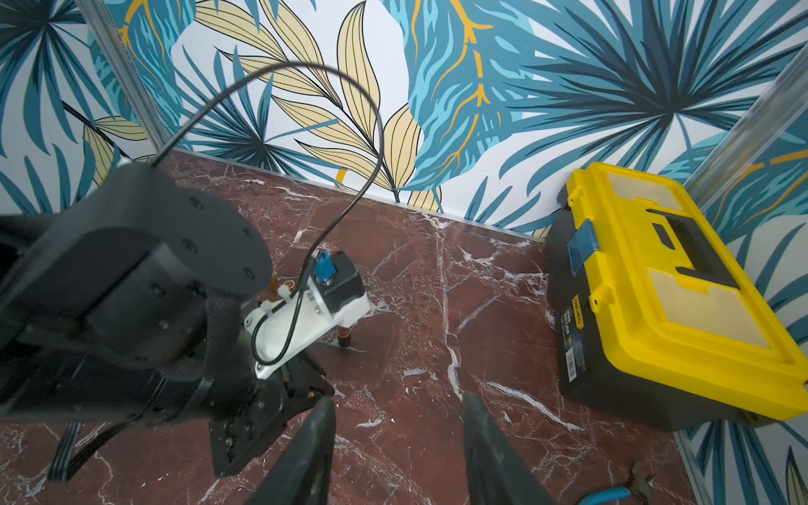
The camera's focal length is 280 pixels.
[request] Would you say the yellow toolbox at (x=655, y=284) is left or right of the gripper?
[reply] right
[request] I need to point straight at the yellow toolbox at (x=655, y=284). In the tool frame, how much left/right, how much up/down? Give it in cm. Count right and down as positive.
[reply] (28.9, 8.8)
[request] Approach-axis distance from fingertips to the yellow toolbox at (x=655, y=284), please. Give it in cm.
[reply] 20.9
